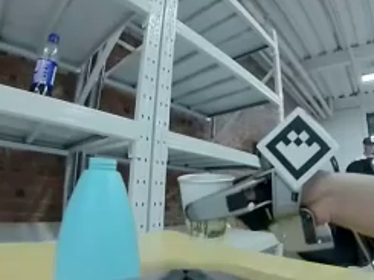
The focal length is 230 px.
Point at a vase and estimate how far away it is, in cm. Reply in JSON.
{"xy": [95, 227], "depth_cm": 18.1}
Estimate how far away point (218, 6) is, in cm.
114.1
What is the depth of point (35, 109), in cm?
42.8
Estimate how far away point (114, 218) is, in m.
0.192
